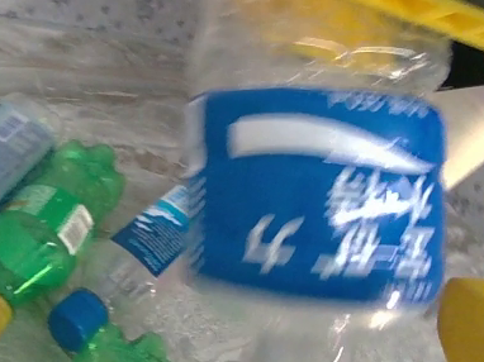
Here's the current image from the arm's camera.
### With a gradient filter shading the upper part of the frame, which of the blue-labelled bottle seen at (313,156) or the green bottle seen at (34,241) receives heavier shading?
The blue-labelled bottle

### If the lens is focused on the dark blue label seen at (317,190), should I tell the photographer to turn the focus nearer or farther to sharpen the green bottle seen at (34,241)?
Farther

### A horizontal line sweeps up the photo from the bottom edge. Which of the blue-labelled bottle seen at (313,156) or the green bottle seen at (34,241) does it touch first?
The green bottle

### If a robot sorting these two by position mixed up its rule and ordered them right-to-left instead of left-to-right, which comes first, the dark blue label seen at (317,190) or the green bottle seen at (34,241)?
The dark blue label

